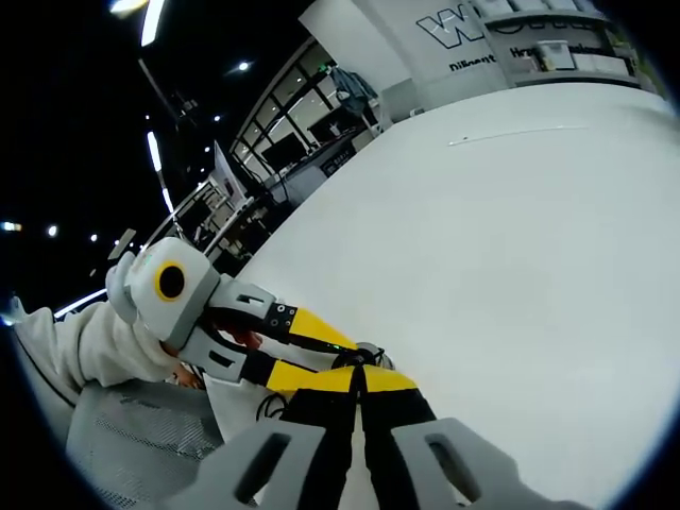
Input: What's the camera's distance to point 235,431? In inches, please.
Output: That's 6.3 in.
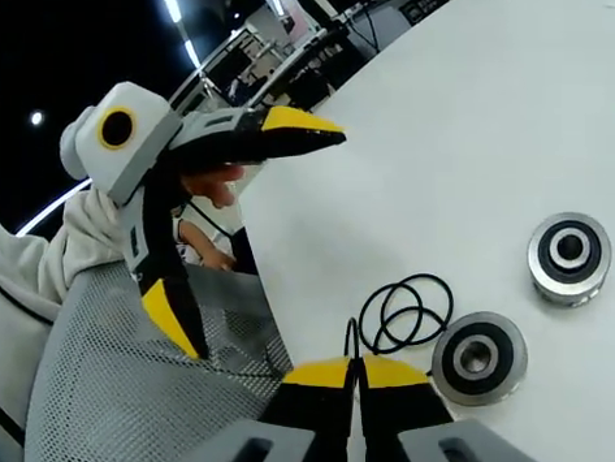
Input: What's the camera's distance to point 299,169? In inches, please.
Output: That's 15.3 in.
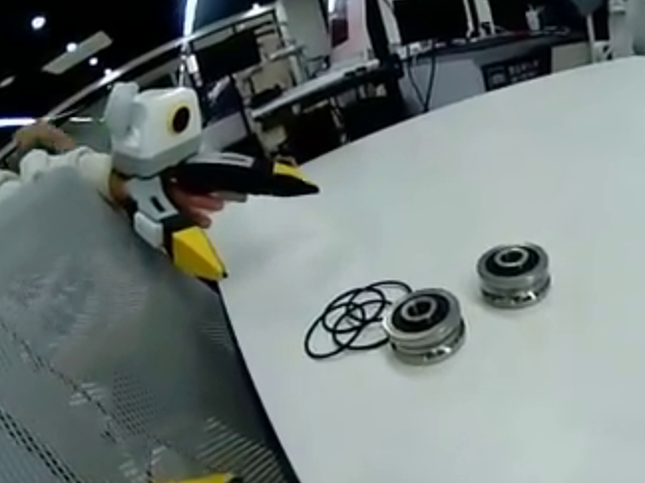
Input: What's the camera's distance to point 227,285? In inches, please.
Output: That's 15.2 in.
